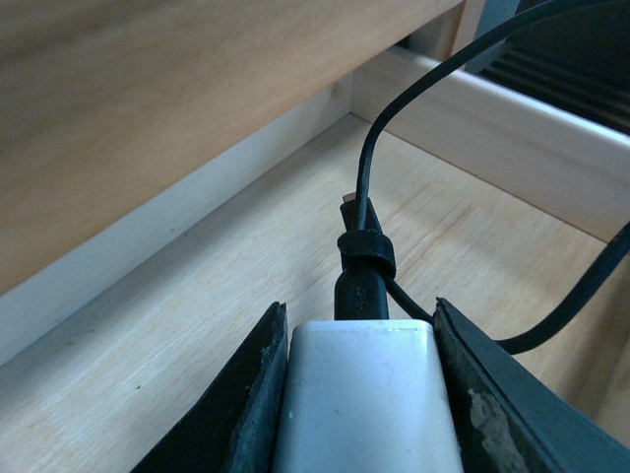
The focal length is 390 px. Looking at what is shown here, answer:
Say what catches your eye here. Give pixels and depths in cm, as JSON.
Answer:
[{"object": "charger", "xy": [363, 395], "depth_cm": 7.6}, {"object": "open drawer", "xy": [198, 324], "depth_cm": 23.2}]

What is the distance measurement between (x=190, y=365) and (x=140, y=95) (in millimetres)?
154

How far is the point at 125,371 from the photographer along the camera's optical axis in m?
0.21

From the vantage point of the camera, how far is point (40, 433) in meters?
0.20

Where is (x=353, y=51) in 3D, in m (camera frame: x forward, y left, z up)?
(0.188, -0.019, 0.091)

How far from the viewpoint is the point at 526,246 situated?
26.1 centimetres

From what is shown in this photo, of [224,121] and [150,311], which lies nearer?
[224,121]

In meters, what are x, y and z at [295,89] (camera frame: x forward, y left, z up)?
(0.169, 0.008, 0.066)

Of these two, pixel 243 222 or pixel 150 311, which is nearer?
pixel 150 311

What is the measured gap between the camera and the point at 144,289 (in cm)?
24.6

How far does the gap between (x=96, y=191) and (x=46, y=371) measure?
0.493ft

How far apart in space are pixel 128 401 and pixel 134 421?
0.037 feet

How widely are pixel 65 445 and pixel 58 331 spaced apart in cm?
6.5

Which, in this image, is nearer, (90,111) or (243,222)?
(90,111)

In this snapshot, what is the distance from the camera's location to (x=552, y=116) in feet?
0.78

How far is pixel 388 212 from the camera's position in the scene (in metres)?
0.28

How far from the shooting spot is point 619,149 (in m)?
0.23

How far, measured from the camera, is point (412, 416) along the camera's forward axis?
0.07 meters
